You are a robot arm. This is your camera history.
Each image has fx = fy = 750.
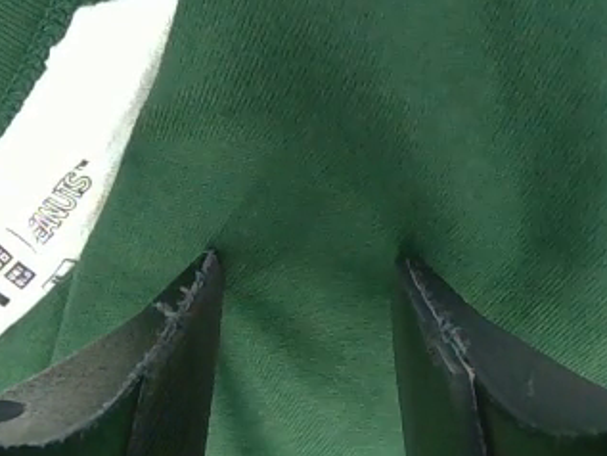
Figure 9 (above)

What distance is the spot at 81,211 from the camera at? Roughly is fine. The estimated depth of the spot at 81,211 from the camera is 151 millimeters.
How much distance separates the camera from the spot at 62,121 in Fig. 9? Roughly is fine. From the lens, the spot at 62,121 in Fig. 9 is about 142 millimeters away.
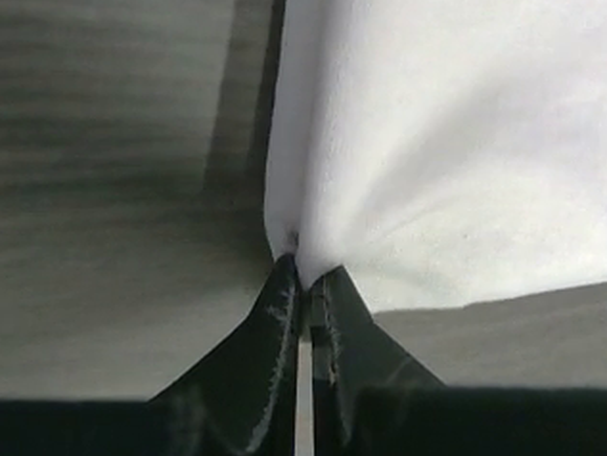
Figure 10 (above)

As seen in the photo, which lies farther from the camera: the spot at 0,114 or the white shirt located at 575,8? Comparing the spot at 0,114 with the white shirt located at 575,8, the object at greater depth is the white shirt located at 575,8.
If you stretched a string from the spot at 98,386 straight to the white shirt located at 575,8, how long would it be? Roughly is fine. The vector from the spot at 98,386 to the white shirt located at 575,8 has a length of 122 millimeters.
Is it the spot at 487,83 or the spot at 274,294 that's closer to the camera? In this photo, of the spot at 487,83 and the spot at 274,294, the one closer to the camera is the spot at 274,294.
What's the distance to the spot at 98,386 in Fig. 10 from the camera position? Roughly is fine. The distance from the camera to the spot at 98,386 in Fig. 10 is 148 millimeters.
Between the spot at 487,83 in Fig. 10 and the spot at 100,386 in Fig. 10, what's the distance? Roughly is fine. From the spot at 487,83 in Fig. 10 to the spot at 100,386 in Fig. 10 it is 96 millimeters.
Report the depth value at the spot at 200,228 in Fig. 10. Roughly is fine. Along the camera's viewing axis, the spot at 200,228 in Fig. 10 is 142 millimeters out.
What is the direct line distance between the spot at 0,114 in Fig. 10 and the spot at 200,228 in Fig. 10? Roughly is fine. The spot at 0,114 in Fig. 10 and the spot at 200,228 in Fig. 10 sit about 42 millimeters from each other.
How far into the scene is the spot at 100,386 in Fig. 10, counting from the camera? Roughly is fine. The estimated depth of the spot at 100,386 in Fig. 10 from the camera is 148 millimeters.
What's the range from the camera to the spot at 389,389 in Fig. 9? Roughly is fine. The spot at 389,389 in Fig. 9 is at a depth of 163 millimeters.
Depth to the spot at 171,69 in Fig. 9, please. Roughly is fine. The spot at 171,69 in Fig. 9 lies at roughly 134 millimeters from the camera.
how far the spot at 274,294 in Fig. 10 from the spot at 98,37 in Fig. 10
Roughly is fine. A string stretched from the spot at 274,294 in Fig. 10 to the spot at 98,37 in Fig. 10 would measure 48 millimeters.
